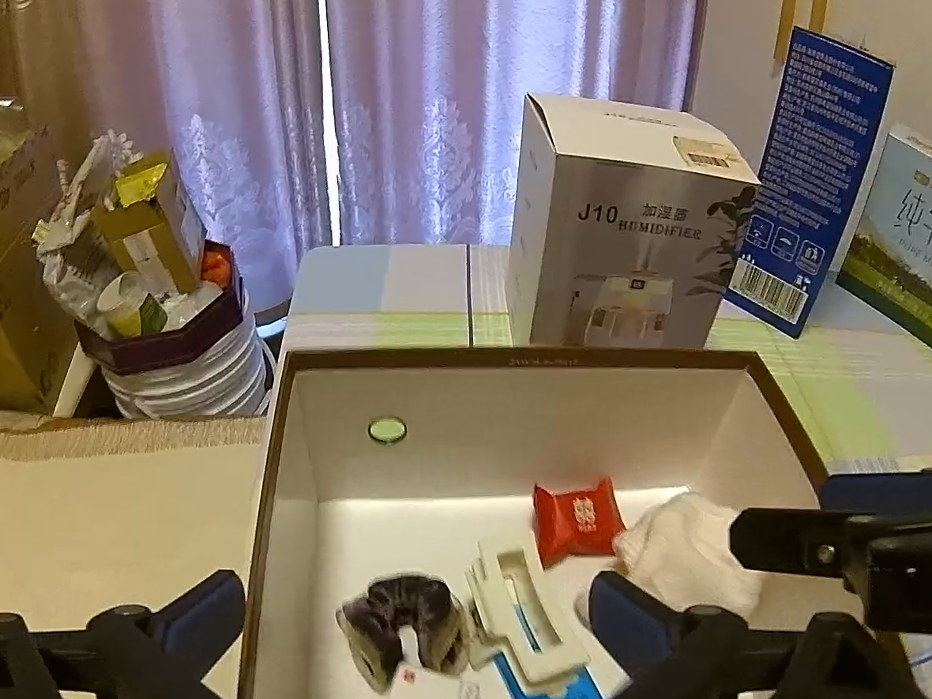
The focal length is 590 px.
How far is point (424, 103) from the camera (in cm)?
118.1
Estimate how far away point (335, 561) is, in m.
0.321
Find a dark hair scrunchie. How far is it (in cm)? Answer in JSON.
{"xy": [407, 619], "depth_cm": 26.6}
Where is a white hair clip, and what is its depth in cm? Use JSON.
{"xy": [524, 617], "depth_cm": 27.0}
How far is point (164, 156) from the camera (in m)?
0.834
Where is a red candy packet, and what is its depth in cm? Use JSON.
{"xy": [576, 522], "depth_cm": 31.1}
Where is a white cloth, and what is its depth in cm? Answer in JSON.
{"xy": [685, 558], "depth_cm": 25.3}
